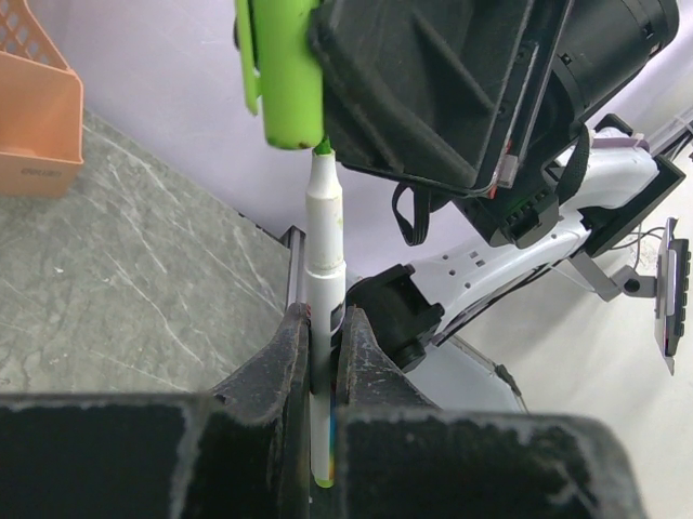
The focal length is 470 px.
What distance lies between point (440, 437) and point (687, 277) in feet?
2.21

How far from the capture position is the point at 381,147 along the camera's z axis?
11.8 cm

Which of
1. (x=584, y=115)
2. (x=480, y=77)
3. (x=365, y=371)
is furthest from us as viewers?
(x=584, y=115)

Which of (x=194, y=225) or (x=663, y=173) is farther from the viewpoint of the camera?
(x=194, y=225)

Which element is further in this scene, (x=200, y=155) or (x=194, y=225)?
(x=200, y=155)

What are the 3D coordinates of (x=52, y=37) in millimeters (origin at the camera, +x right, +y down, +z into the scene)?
(-350, -265, 557)

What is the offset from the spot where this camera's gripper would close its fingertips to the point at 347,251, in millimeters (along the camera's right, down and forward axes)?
(5, -31, 594)

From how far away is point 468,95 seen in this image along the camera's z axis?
4.90 inches

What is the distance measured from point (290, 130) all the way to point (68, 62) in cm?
62.5

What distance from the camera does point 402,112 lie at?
103 mm

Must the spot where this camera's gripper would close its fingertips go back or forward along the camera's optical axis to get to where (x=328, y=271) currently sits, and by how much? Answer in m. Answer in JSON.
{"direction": "back", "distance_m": 0.041}

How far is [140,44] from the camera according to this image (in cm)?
56.8

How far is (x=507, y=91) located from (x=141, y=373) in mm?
324

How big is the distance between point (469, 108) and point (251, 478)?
111mm

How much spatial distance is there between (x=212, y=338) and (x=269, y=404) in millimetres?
379

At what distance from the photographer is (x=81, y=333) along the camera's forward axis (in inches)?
13.40

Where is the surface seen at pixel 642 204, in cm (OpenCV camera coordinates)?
(28.3, -5.2, 43.9)

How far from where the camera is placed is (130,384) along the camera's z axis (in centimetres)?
34.0

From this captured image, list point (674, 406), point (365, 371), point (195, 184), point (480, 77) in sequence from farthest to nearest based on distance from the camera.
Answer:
1. point (674, 406)
2. point (195, 184)
3. point (480, 77)
4. point (365, 371)

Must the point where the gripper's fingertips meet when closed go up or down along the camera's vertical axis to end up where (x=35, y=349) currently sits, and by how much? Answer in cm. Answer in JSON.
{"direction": "down", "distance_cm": 4.1}

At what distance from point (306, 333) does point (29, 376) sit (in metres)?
0.27

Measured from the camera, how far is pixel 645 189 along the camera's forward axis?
431 mm

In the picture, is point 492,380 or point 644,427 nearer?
point 492,380

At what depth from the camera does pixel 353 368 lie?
0.303 feet

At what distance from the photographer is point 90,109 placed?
0.55m

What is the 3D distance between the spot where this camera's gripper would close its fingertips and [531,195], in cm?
17.0

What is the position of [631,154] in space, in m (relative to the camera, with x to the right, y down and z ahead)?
(0.250, -0.093, 0.404)
